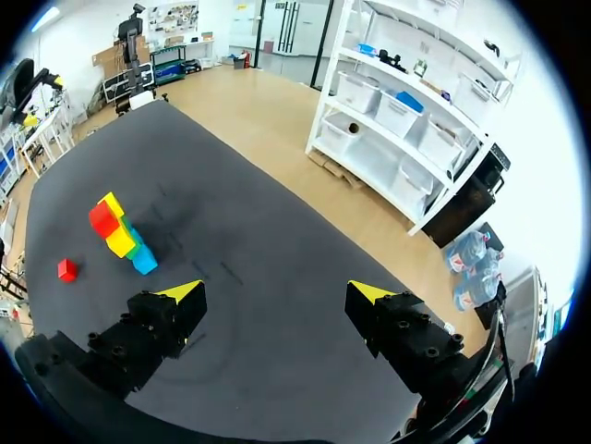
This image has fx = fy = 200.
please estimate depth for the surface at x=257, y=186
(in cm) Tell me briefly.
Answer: Looks like 36.5 cm.
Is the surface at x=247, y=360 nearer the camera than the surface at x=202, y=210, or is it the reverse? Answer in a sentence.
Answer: The closer one is the surface at x=247, y=360.
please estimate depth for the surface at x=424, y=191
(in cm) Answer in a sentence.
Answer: I'd estimate 106.5 cm.
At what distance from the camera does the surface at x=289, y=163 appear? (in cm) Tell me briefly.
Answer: Depth: 149.7 cm.
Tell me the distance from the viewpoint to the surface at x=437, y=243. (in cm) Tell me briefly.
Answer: 122.6 cm or so.
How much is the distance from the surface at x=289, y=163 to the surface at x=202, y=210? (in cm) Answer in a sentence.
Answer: They're about 126.1 cm apart.
